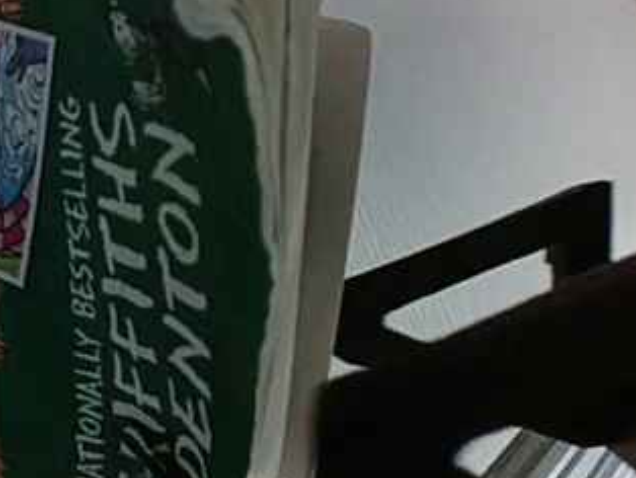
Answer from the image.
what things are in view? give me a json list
["green book", "black gripper", "pale surface", "striped thing at the bottom right"]
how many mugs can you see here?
none, no mugs in view
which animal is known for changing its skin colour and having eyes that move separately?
that's the chameleon.
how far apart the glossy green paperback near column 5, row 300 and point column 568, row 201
roughly 128 mm
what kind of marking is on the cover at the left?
it has big white hand-drawn style capital letters running sideways.
